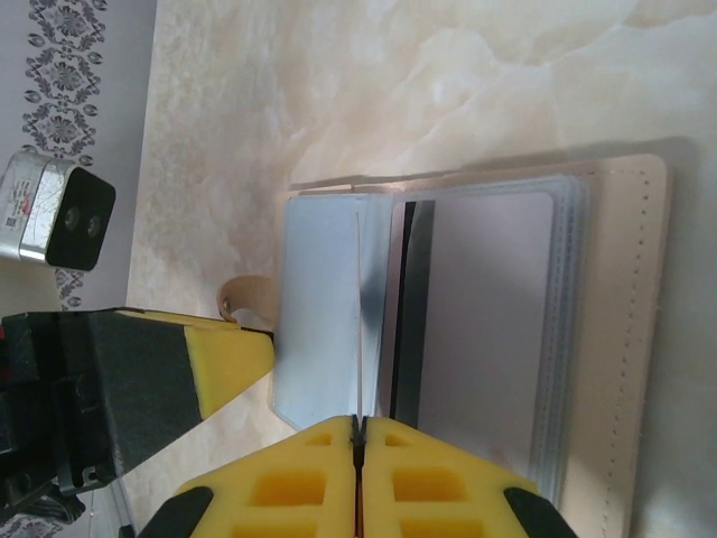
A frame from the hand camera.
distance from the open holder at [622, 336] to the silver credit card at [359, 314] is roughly 7.9 cm
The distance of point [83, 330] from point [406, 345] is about 11.9 cm.
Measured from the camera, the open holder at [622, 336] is 9.1 cm away.
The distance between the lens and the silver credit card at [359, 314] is 14.8 cm.
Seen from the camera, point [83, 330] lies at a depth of 16.0 cm.
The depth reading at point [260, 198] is 23.6 cm.
